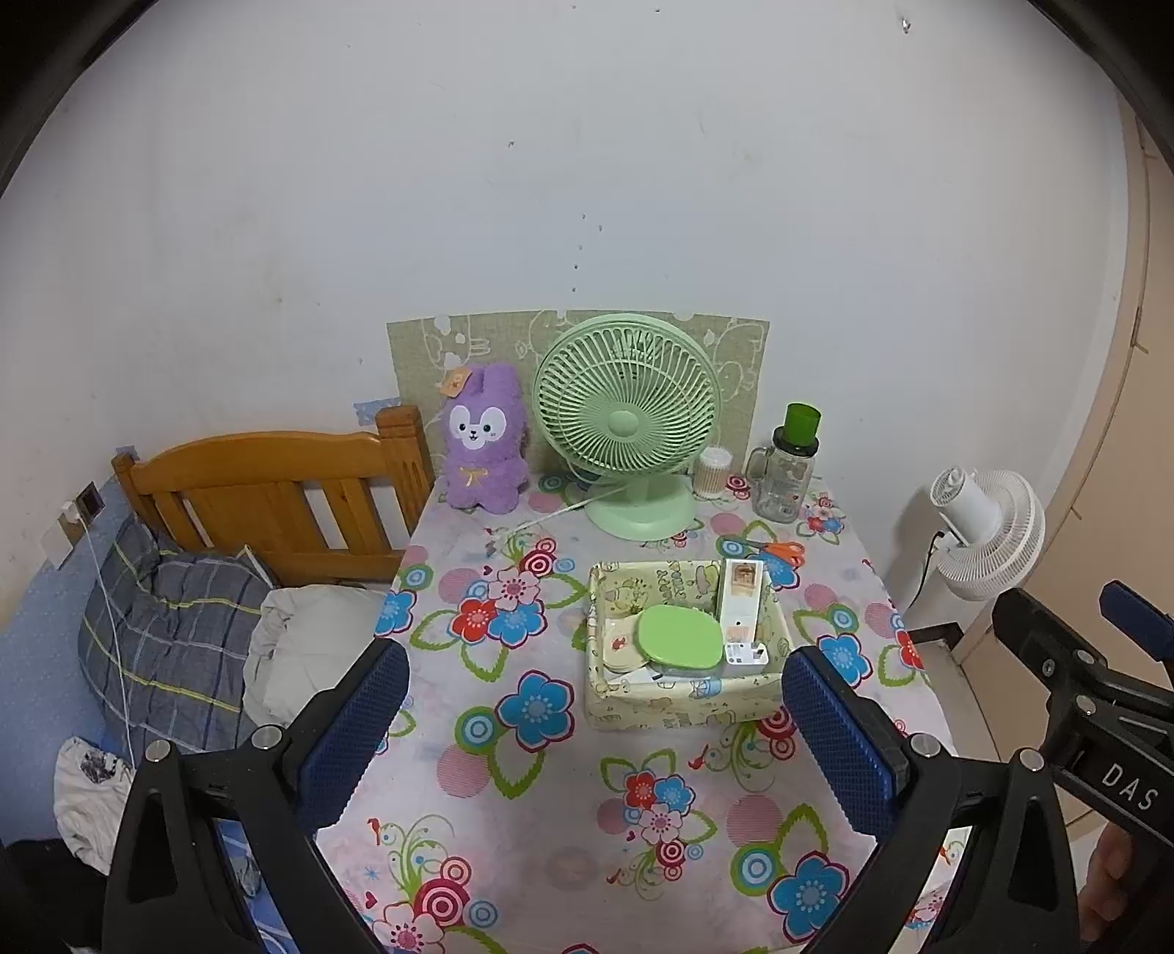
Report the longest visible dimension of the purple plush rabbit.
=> Around 22.1 centimetres, longest side.
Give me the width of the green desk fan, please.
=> Roughly 21.0 centimetres.
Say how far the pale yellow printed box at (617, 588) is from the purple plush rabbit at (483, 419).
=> Just about 32.4 centimetres.
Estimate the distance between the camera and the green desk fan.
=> Roughly 46.4 centimetres.
